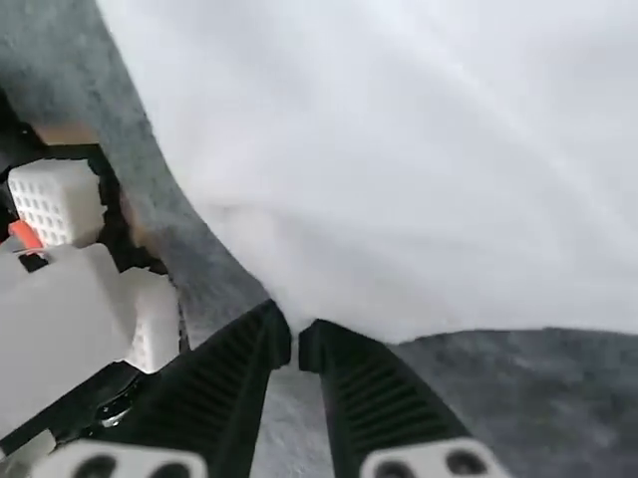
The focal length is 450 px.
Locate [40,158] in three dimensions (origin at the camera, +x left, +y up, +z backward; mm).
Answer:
(126, 35, -210)

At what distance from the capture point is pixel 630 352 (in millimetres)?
84

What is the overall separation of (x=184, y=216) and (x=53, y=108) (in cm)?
7.9

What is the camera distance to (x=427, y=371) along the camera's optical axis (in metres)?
0.116

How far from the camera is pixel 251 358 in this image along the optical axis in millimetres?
107

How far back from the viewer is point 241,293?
16.1 cm

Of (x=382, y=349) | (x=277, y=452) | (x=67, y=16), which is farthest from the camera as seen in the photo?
(x=277, y=452)

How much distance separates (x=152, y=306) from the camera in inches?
7.46

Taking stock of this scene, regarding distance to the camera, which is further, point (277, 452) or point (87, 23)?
point (277, 452)

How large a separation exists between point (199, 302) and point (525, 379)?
125mm

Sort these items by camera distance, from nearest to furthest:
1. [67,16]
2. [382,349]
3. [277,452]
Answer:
1. [382,349]
2. [67,16]
3. [277,452]

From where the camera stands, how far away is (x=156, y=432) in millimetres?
83

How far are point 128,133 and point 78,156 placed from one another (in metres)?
0.046

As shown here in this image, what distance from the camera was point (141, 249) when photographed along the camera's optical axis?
196 millimetres

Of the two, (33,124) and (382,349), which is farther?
(33,124)

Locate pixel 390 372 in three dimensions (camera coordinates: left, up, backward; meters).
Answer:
(-0.017, -0.031, -0.102)

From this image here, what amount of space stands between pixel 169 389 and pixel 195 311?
3.89 inches

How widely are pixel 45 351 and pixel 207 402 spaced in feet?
0.311

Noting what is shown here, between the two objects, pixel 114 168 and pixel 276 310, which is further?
pixel 114 168

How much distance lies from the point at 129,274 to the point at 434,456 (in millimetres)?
155

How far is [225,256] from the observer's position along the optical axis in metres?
0.156

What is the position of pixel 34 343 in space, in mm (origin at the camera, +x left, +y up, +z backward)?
(94, -36, -153)

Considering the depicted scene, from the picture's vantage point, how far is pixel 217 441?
0.083 metres
